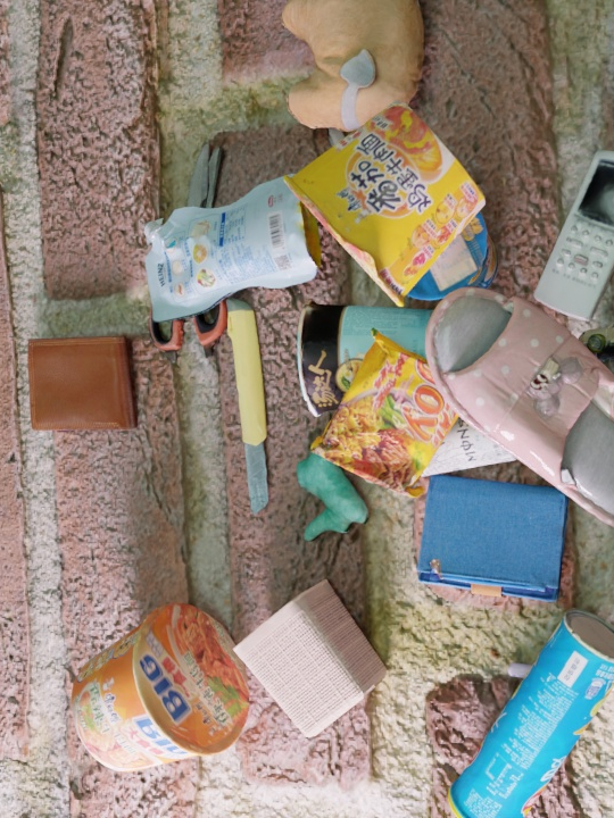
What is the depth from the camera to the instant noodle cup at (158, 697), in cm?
101.9
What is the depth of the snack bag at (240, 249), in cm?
103.0
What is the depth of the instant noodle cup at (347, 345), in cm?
96.5
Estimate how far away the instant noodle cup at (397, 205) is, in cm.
83.0
